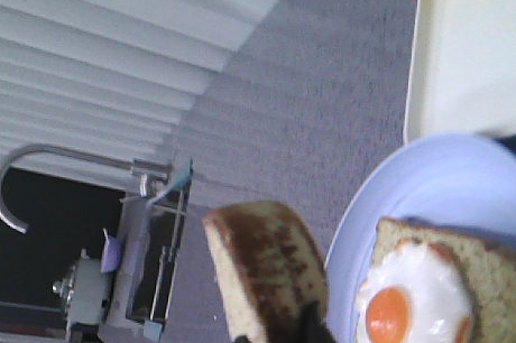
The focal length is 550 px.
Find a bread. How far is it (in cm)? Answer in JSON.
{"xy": [261, 244], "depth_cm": 11.3}
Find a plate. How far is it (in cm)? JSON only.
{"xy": [459, 181], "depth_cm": 32.2}
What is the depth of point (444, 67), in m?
0.381
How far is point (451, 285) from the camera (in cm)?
27.9
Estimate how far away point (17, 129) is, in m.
1.390
